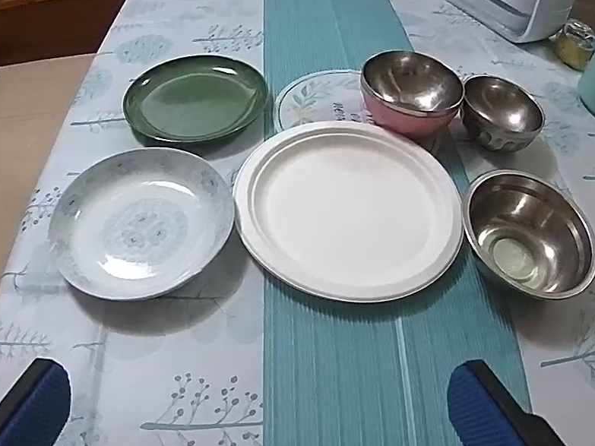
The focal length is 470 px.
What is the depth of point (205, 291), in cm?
40.1
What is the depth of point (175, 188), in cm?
46.7
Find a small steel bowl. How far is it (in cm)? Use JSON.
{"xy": [499, 115], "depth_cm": 49.9}
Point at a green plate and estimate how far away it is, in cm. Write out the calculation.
Location: (200, 97)
Edges: (123, 103), (267, 94)
Apparent size = √((267 - 123)² + (103 - 94)²) = 144 px
Real size ≈ 17.3 cm
Distance = focal length × real size / apparent size = 470 × 17.3 / 144 = 56.5 cm
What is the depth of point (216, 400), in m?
0.342
